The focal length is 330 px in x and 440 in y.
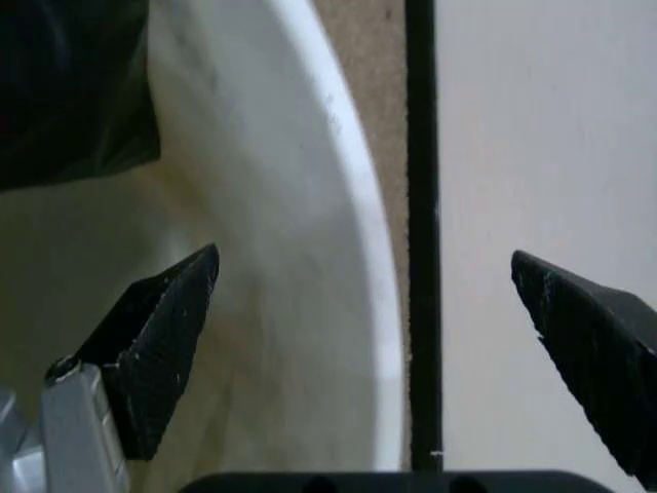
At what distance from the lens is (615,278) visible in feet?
0.880

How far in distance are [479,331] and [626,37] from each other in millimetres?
237

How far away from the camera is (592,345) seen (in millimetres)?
82

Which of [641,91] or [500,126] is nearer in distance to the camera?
[641,91]

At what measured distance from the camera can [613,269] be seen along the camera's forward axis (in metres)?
0.270

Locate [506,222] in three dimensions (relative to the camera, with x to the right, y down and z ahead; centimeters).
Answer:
(19.2, -2.0, 35.0)

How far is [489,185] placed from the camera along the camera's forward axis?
36.7 centimetres

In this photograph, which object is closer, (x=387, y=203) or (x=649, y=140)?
(x=649, y=140)

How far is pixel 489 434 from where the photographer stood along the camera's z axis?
368mm

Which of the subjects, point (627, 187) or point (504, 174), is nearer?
point (627, 187)

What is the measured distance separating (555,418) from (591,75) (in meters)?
0.232

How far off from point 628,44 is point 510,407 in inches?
10.37

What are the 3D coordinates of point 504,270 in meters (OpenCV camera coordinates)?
(0.192, 0.019, 0.353)

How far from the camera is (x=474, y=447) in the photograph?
15.14 inches

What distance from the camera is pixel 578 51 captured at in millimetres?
289

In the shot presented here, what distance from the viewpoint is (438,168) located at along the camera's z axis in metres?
0.429

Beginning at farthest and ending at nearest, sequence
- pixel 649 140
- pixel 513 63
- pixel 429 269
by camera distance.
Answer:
1. pixel 429 269
2. pixel 513 63
3. pixel 649 140

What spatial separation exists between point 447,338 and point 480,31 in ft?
0.897

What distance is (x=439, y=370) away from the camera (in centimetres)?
42.9

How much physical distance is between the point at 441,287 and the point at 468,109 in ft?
0.539

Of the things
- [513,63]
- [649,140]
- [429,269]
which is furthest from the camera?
[429,269]

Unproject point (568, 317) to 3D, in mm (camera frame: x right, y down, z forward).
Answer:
(66, 14, 90)

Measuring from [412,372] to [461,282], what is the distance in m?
0.123
